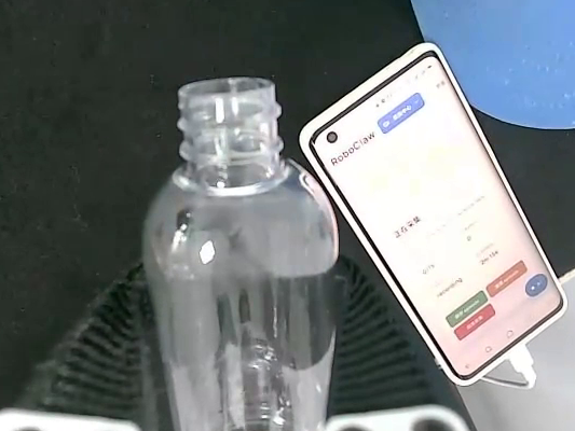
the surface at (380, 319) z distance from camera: 106 mm
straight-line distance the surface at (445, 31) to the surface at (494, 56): 24 mm
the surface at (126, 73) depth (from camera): 196 mm
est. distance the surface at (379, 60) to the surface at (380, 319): 146 mm
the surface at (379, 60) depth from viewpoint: 219 mm
